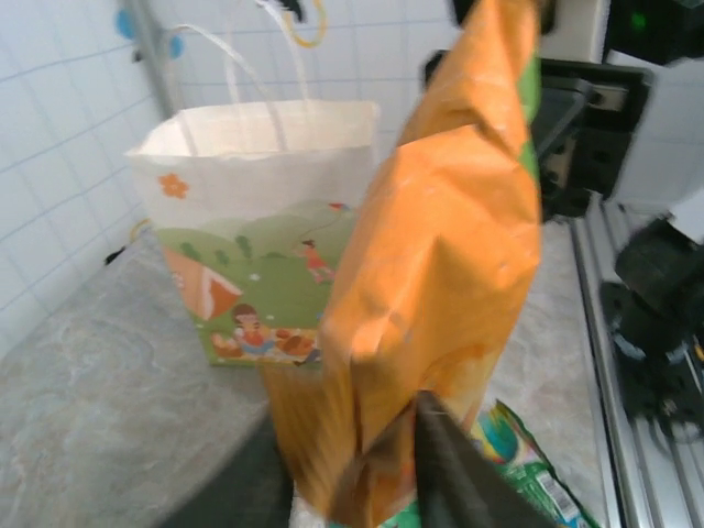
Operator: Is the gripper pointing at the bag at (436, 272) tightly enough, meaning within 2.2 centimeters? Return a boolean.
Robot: false
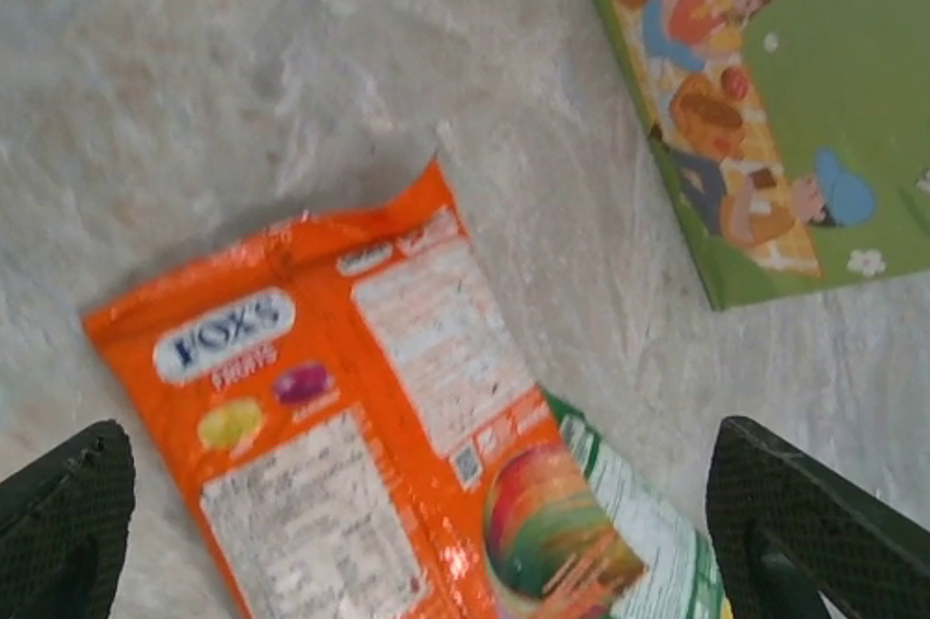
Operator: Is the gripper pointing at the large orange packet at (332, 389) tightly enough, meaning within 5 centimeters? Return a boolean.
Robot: false
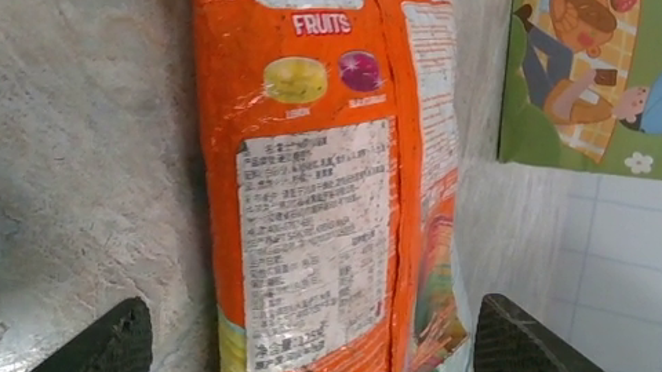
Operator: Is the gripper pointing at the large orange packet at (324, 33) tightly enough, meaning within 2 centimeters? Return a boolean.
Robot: false
